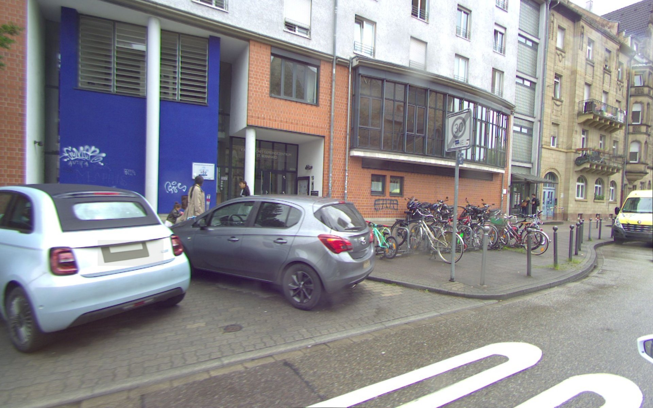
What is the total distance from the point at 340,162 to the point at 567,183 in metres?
21.5

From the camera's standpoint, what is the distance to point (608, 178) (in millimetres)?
32472

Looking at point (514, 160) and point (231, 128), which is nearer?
point (231, 128)

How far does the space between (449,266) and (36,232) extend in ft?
19.0

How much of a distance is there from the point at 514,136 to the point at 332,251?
24.3 m

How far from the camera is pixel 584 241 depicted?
1339 cm

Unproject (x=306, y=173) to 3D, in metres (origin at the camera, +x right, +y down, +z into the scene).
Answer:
(-1.12, -1.56, 16.73)

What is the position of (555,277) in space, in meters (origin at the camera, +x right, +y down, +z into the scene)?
(4.51, 1.36, 6.67)

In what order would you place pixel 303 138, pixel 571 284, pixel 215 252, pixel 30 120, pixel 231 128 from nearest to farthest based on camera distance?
pixel 215 252, pixel 571 284, pixel 30 120, pixel 231 128, pixel 303 138

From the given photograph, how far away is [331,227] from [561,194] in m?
29.4

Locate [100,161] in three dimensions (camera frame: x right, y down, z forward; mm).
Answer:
(-8114, -1533, 11876)

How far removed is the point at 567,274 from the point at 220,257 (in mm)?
6938

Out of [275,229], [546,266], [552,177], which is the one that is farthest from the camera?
[552,177]

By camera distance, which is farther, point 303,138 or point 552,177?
point 552,177

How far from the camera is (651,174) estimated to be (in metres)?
37.8

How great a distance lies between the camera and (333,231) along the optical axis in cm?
453

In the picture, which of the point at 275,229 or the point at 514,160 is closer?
the point at 275,229

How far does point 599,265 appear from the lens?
8.59m

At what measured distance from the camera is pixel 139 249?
12.5ft

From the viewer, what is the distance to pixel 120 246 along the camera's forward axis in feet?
11.2

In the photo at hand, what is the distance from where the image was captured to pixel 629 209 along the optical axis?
14792 mm

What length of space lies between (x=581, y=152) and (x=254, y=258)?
101 feet

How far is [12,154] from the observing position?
9.87m
